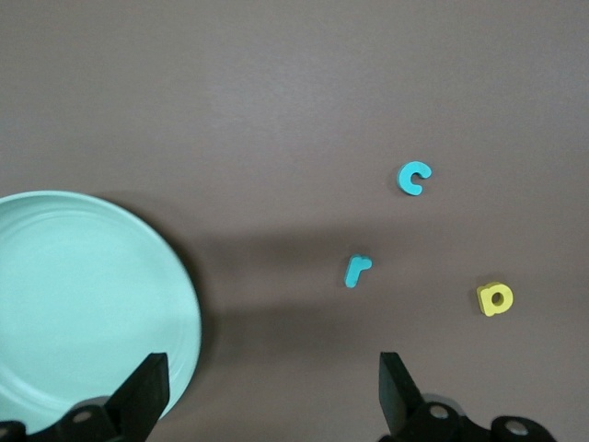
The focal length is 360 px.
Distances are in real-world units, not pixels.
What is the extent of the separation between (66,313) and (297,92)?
0.246 metres

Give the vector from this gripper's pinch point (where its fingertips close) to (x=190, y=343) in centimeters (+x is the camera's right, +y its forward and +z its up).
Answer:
(-7.0, 10.1, -2.6)

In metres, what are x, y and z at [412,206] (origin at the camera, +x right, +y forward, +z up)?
(0.089, 0.276, 0.014)

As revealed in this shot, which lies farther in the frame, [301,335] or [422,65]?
[301,335]

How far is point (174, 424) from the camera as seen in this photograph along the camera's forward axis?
29.9cm

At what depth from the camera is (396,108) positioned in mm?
264

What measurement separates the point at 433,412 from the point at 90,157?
0.273 meters

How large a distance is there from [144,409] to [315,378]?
194 mm

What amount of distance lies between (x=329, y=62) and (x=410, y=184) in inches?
4.25

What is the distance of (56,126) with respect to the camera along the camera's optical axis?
0.260 metres

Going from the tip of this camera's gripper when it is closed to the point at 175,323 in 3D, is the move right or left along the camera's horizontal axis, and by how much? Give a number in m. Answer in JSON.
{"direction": "left", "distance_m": 0.084}

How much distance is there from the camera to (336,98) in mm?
262

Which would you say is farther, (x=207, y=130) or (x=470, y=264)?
(x=470, y=264)

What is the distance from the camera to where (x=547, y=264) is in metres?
0.287

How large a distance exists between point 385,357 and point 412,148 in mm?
177

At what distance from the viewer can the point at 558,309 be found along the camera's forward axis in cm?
29.3

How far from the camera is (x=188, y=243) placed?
0.276 m

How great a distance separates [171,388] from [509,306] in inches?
10.73

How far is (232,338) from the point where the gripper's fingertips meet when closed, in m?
0.135

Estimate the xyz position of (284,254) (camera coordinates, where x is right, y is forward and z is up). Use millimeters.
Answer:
(-10, 279, -23)

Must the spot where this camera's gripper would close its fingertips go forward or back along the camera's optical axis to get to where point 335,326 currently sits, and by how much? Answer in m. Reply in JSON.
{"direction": "forward", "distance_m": 0.125}

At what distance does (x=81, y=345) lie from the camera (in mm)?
280

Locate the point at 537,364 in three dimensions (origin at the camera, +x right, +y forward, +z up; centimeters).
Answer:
(20.4, 30.0, -11.8)

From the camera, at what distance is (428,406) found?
0.108 metres
